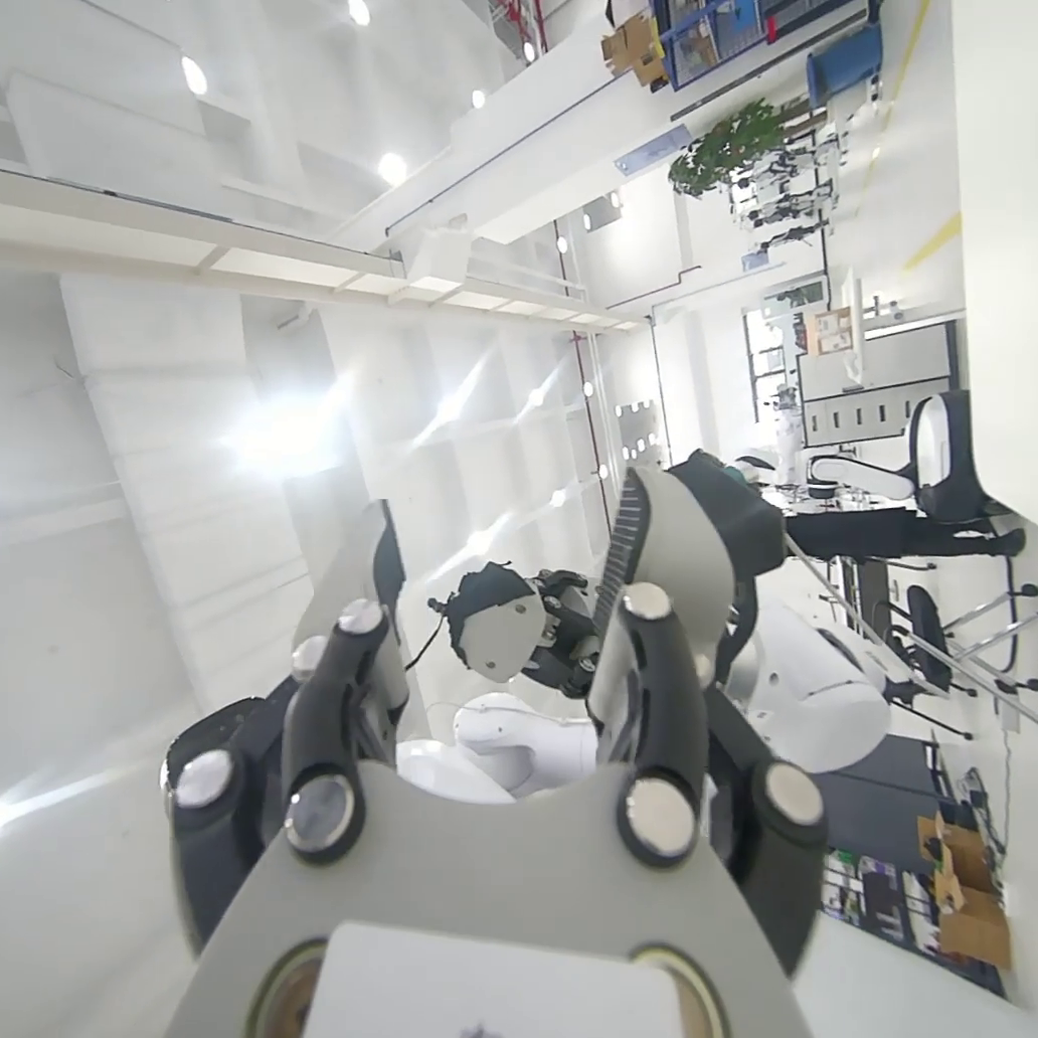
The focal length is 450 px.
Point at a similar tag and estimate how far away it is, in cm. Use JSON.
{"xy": [498, 990], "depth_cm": 4.6}
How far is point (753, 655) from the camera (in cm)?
26.7
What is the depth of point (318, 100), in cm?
488.6
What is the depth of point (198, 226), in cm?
402.8
